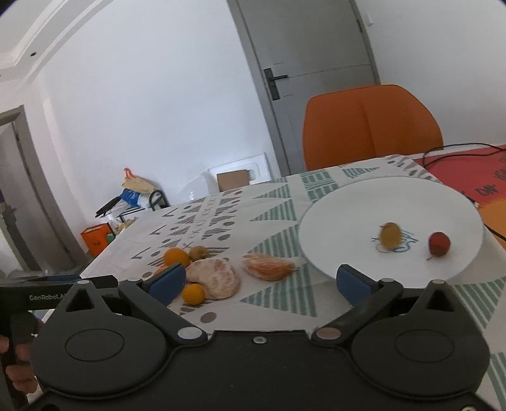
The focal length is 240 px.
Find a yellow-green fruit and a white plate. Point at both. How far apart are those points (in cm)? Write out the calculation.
Yellow-green fruit: at (197, 253), depth ≈ 30.8 cm
White plate: at (338, 230), depth ≈ 27.0 cm
Gap in the image plane ≈ 18.0 cm
Depth gap = 30.8 - 27.0 = 3.8 cm
Total distance = √(gap in the image plane² + depth gap²) = √(18.0² + 3.8²) = 18.4 cm
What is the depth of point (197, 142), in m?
1.713
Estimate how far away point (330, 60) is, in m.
1.343
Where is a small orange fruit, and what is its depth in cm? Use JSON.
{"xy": [194, 293], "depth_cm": 24.0}
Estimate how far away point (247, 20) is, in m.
1.263
